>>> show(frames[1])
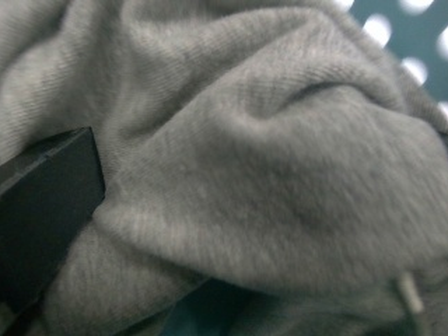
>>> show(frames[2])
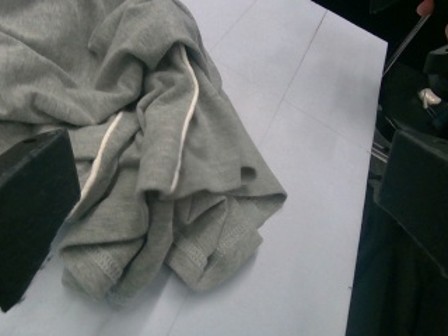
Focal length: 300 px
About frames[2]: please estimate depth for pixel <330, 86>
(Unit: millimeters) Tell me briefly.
The range from the camera to pixel <330, 86> is 365 mm.

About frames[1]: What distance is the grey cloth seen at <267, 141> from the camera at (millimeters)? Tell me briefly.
The z-distance from the camera to the grey cloth seen at <267, 141> is 70 mm.

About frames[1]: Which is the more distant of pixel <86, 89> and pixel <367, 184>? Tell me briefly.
Of pixel <86, 89> and pixel <367, 184>, the one sitting further away is pixel <86, 89>.

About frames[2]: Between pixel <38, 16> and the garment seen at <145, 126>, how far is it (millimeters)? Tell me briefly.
The straight-line distance between the garment seen at <145, 126> and pixel <38, 16> is 95 mm.

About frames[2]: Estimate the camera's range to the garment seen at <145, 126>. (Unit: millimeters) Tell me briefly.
Looking through the camera, the garment seen at <145, 126> is about 165 mm away.

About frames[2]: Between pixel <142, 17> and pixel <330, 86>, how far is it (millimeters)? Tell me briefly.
A string stretched from pixel <330, 86> to pixel <142, 17> would measure 264 mm.

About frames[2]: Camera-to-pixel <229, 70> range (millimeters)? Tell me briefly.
Pixel <229, 70> sits 316 mm from the camera.

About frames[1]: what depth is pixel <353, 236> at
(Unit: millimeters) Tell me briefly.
The distance from the camera to pixel <353, 236> is 67 mm.

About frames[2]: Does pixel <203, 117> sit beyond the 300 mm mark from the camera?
Nope.

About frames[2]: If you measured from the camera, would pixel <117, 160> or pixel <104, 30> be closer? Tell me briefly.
Depth-wise, of pixel <117, 160> and pixel <104, 30>, the nearer is pixel <117, 160>.

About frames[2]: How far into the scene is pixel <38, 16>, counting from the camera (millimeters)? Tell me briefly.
Pixel <38, 16> is at a depth of 174 mm.

